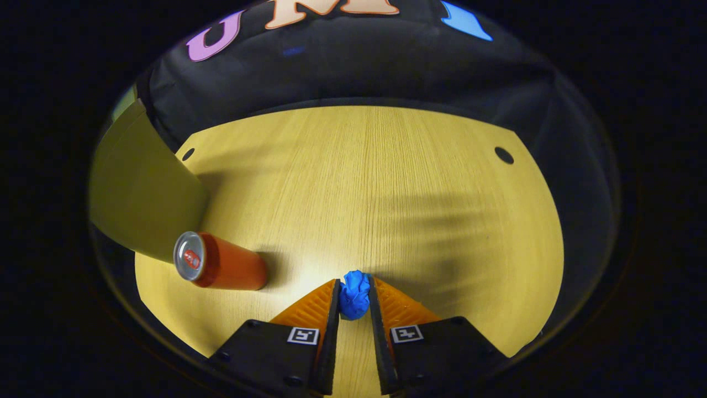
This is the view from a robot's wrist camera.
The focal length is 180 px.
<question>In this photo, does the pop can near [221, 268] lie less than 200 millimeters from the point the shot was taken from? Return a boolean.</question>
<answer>True</answer>
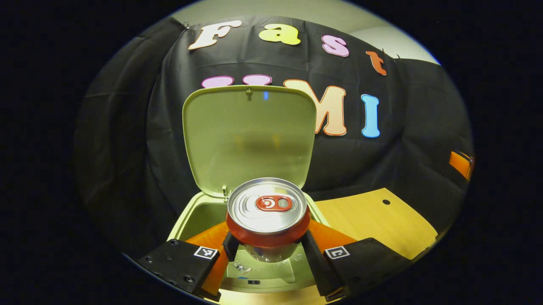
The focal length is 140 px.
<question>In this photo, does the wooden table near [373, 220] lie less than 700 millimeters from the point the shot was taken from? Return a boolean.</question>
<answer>True</answer>
